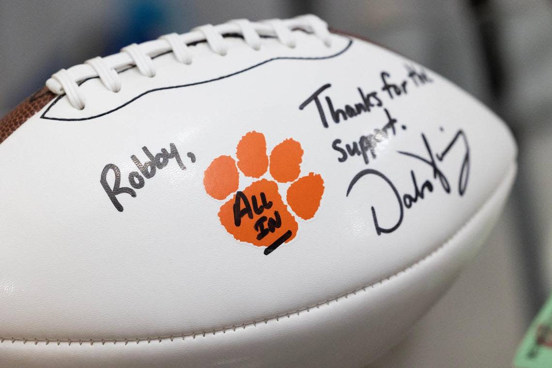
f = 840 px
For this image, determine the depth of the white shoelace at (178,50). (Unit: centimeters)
32.8
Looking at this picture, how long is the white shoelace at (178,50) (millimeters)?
110
